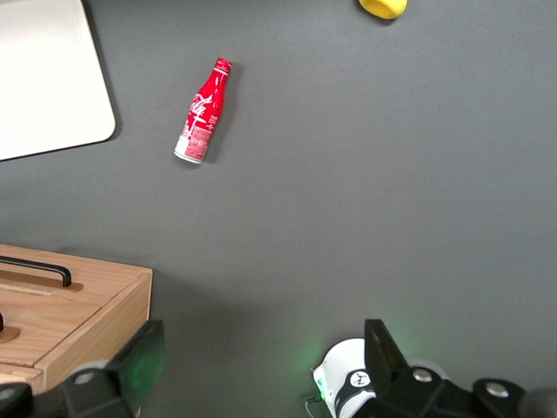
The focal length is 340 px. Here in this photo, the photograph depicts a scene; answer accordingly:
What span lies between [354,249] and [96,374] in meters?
0.627

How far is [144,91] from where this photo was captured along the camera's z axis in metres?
0.632

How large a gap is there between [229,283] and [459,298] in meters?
0.484

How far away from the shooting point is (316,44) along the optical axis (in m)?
0.614

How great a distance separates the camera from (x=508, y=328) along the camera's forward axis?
722 mm

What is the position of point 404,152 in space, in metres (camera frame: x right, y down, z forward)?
(0.243, -0.110, 0.651)

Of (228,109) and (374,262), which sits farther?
(374,262)

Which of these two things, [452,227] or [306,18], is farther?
[452,227]

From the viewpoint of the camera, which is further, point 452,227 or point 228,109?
point 452,227

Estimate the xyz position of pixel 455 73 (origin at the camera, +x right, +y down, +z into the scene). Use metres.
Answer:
(0.329, -0.251, 0.622)

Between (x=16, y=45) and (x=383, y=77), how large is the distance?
26.41 inches

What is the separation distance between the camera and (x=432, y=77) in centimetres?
62.3

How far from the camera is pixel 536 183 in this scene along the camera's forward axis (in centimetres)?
66.1

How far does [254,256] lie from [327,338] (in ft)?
0.795

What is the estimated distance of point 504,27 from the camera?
1.989ft

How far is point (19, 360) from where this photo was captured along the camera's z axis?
391 millimetres

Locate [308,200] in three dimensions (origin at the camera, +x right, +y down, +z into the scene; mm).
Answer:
(59, -17, 670)

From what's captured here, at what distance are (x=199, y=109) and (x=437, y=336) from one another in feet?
2.202

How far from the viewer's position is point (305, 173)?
66.0 cm

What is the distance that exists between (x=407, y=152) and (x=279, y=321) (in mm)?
433

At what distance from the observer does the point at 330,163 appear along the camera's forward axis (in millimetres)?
656
